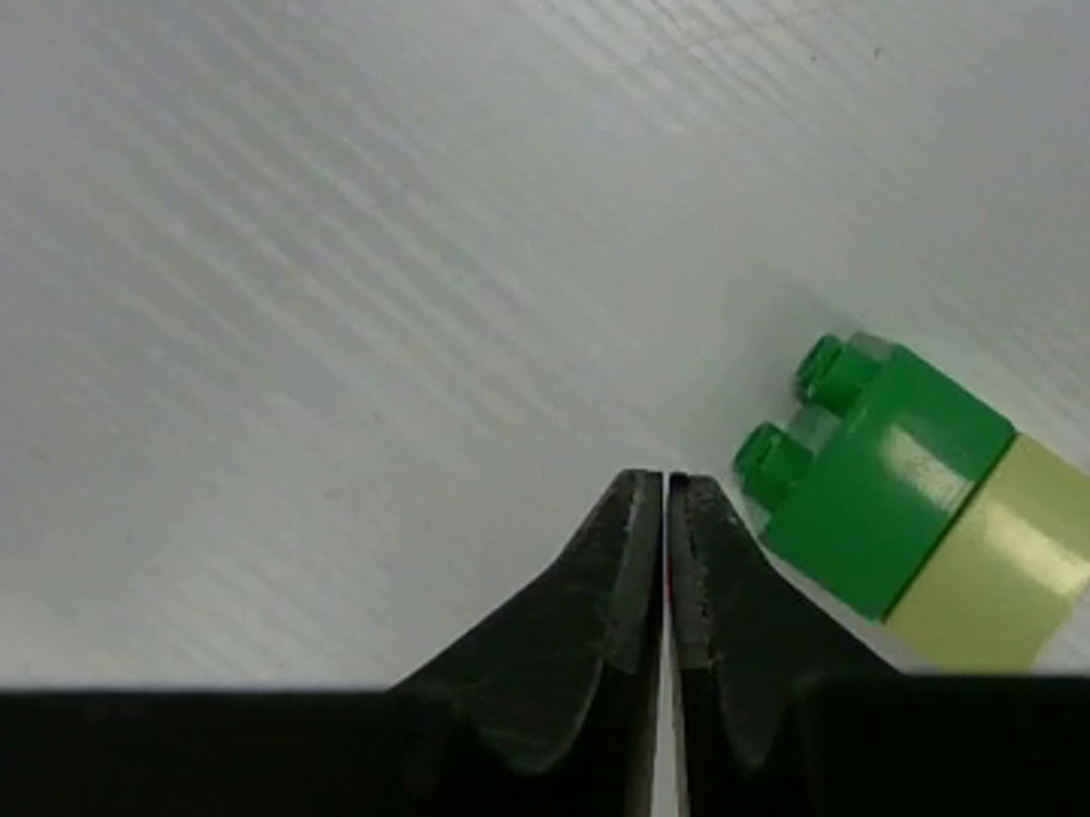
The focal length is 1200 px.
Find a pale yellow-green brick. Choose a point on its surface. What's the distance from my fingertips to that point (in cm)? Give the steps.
Where the fingertips would meet: pixel (662, 498), depth ≈ 14.9 cm
Pale yellow-green brick: pixel (1009, 558), depth ≈ 15.2 cm
Forward = object depth - fingertip depth = 15.2 - 14.9 = 0.3 cm
Right of the fingertips ≈ 4.4 cm
Down from the fingertips ≈ 0.8 cm
Straight-line distance = √(forward² + right² + down²) = √(0.3² + 4.4² + 0.8²) = 4.5 cm
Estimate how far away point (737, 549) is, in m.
0.12
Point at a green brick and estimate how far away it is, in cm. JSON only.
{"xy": [882, 482], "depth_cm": 15.2}
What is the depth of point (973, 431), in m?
0.15
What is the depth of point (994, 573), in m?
0.15
